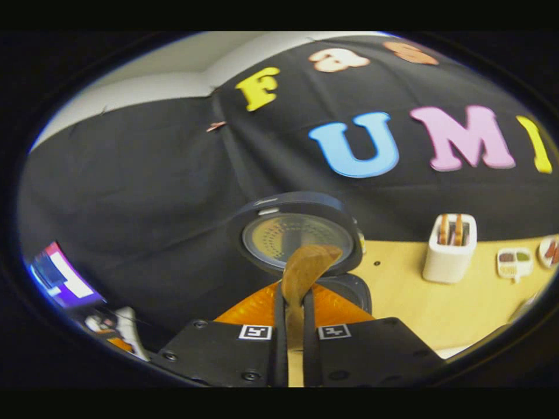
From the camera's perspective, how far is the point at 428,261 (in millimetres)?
307

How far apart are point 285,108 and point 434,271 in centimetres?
81.9

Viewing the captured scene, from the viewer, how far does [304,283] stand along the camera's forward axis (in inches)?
4.38

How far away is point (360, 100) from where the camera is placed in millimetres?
446

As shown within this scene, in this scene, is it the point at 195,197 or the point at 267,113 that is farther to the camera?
the point at 195,197

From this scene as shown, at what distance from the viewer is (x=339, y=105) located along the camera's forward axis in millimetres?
507

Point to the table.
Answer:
(472, 302)

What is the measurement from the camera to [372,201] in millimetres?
638

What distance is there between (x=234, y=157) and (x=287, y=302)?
2.505ft

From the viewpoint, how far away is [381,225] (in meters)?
0.652

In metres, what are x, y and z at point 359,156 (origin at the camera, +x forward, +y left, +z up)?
(0.578, -0.291, 0.232)

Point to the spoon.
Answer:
[306, 265]

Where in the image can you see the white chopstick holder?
(450, 247)

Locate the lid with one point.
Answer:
[297, 235]

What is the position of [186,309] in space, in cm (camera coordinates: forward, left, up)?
(48.4, 37.1, -41.6)

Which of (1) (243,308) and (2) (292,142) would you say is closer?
(1) (243,308)

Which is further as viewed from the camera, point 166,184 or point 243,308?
point 166,184

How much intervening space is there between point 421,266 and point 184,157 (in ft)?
3.659

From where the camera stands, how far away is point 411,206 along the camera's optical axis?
1.724ft

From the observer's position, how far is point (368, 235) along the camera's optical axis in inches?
27.93

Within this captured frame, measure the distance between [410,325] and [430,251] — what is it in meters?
0.217
